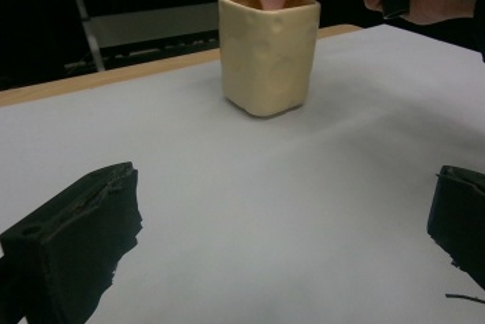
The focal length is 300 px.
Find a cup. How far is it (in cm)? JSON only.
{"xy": [267, 37], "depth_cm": 27.0}
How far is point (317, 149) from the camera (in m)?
0.292
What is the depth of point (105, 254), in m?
0.070
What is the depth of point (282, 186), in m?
0.250
